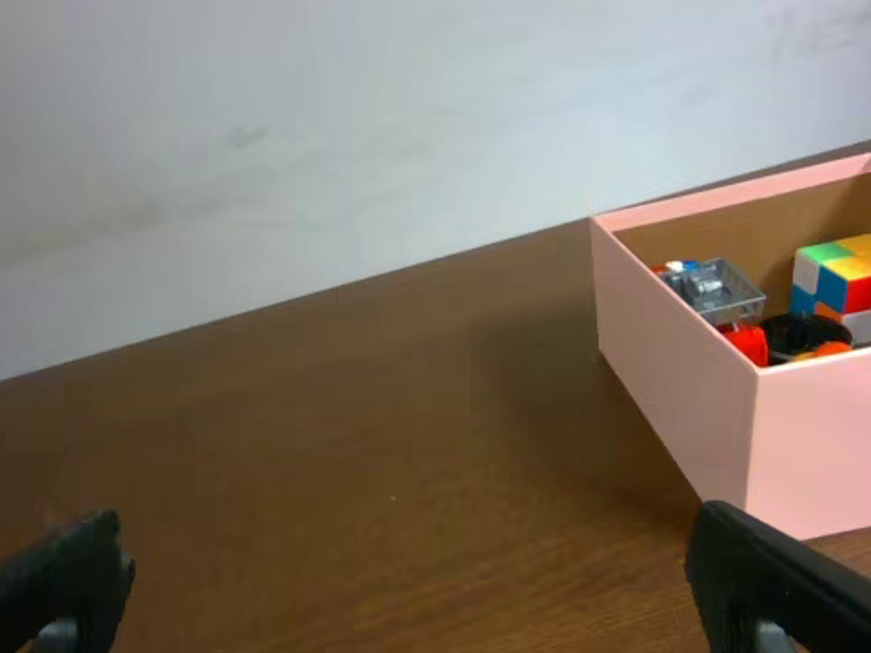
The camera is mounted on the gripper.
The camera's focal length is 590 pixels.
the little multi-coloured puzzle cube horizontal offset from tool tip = 26.6 centimetres to the right.
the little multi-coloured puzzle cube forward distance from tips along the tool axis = 25.5 centimetres.
